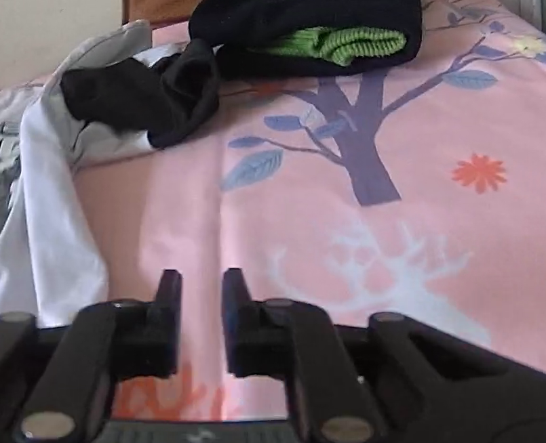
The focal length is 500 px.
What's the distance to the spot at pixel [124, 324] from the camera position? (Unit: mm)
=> approximately 90 millimeters
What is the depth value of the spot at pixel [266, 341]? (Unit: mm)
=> approximately 93 millimeters
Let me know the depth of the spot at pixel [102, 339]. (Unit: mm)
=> approximately 78 millimeters
